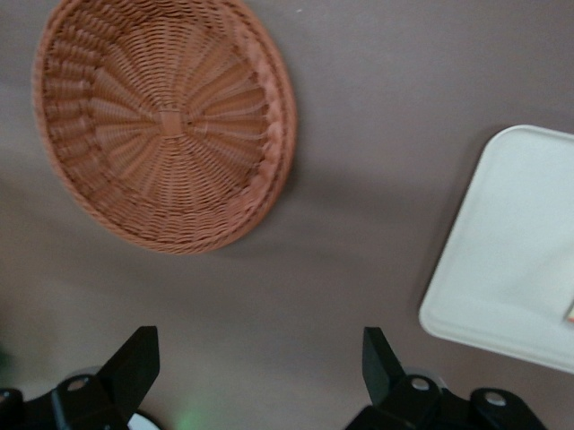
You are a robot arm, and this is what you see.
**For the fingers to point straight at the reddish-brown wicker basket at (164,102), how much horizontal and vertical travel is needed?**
5.1 inches to the left / 5.7 inches up.

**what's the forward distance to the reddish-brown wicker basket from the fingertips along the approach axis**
10.2 inches.

